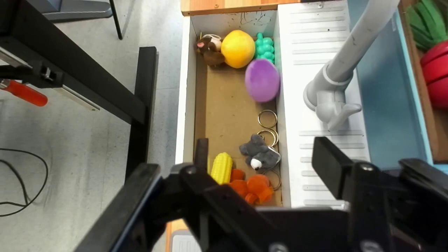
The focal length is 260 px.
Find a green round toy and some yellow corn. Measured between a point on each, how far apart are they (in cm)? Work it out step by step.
Green round toy: pixel (263, 43), depth ≈ 46.5 cm
Yellow corn: pixel (221, 169), depth ≈ 41.9 cm
Offset across the image ≈ 23.3 cm
Depth offset = 46.5 - 41.9 = 4.6 cm
Straight-line distance = √(offset across the image² + depth offset²) = √(23.3² + 4.6²) = 23.7 cm
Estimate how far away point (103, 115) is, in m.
1.12
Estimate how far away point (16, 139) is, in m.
1.13
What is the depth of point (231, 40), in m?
0.45
